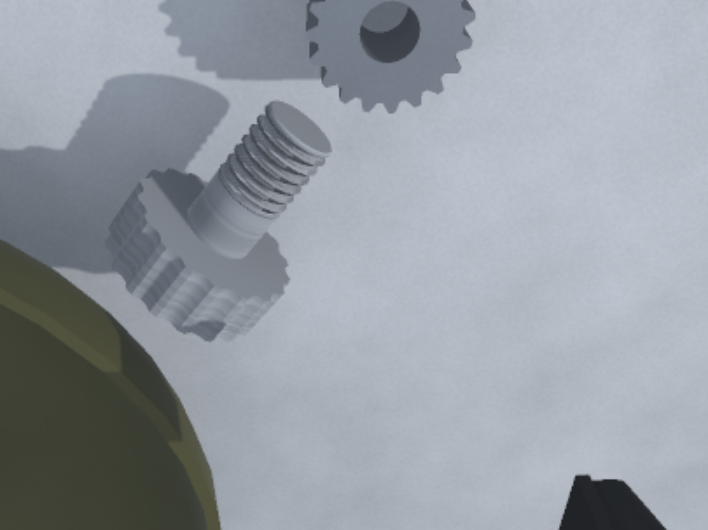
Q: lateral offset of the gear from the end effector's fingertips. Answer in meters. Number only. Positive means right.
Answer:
0.027
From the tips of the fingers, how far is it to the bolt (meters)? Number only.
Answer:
0.056
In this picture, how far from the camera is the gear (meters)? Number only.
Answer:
0.139
